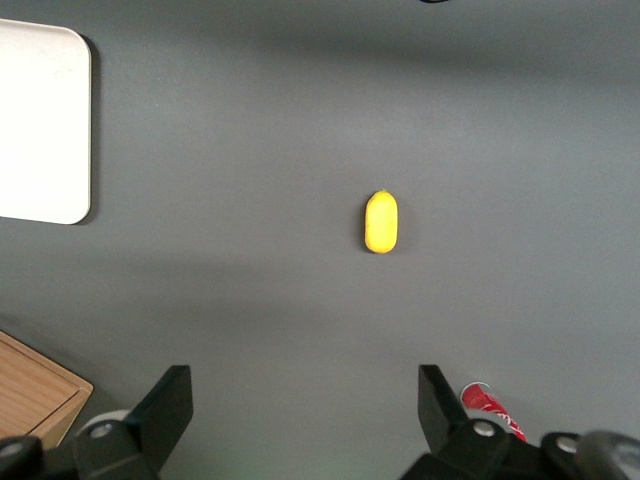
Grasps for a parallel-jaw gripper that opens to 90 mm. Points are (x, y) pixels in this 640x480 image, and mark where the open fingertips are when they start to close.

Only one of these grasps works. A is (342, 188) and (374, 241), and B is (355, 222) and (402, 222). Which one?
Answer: B

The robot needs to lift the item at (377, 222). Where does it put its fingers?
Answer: [[356, 221], [400, 220]]

